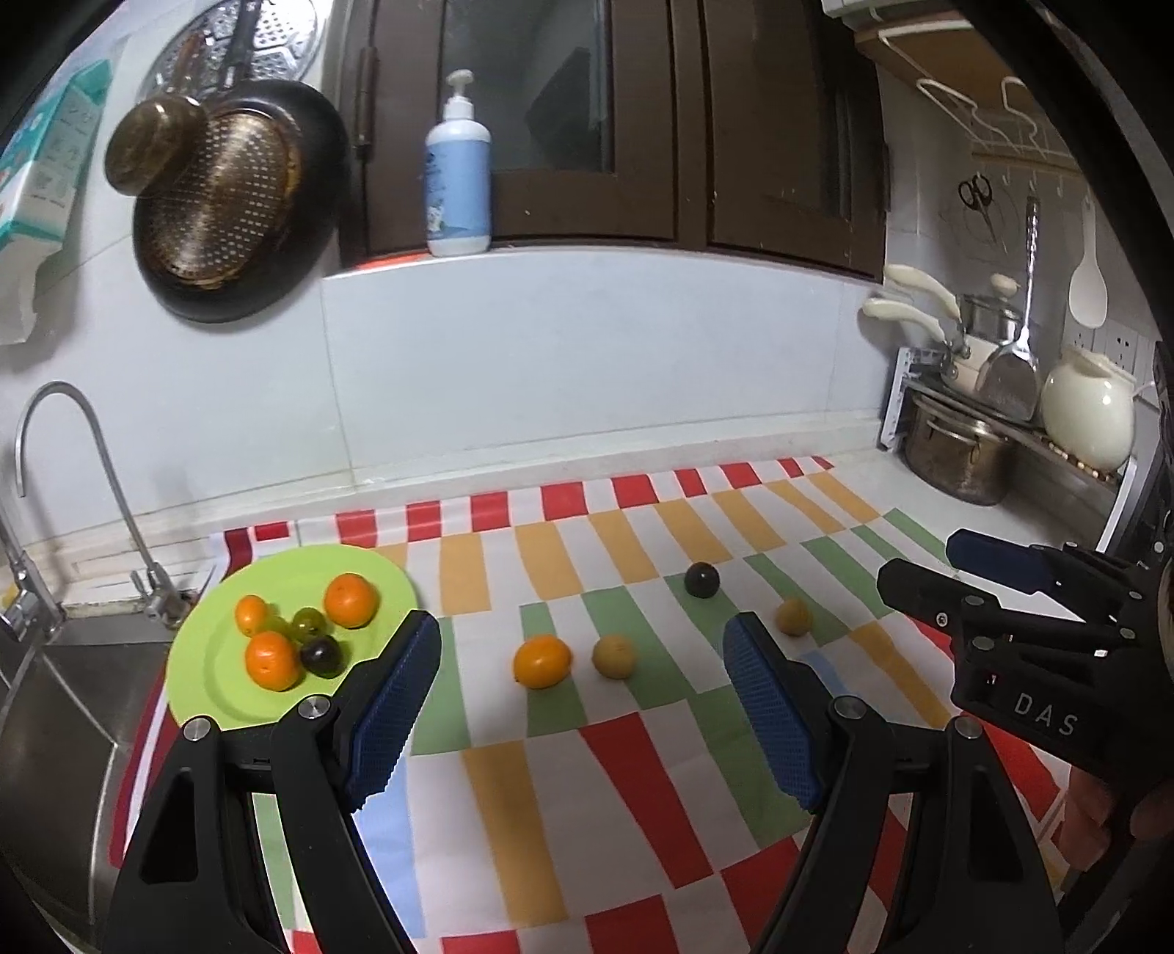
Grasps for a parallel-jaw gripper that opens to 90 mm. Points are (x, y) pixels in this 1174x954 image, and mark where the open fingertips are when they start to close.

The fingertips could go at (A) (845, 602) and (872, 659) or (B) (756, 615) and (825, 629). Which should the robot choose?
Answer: B

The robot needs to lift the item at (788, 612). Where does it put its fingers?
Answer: [[756, 614], [826, 630]]

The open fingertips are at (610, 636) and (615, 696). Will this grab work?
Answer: Yes

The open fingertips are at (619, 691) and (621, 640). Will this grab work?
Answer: Yes

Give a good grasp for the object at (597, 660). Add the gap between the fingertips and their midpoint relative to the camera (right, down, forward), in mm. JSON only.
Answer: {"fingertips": [[593, 688], [641, 649]], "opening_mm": 45, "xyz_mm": [23, 107, 270]}

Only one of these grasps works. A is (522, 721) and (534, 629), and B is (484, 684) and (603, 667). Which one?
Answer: A

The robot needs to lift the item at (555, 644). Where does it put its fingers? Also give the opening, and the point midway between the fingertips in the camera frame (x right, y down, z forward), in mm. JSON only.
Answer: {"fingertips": [[503, 669], [584, 665]], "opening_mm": 51, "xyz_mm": [-24, 106, 270]}

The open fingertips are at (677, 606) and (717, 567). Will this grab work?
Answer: Yes

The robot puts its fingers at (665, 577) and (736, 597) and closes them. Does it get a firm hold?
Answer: Yes

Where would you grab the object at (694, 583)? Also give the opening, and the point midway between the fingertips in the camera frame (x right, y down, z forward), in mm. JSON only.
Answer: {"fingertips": [[681, 569], [720, 606]], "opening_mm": 51, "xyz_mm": [91, 68, 336]}

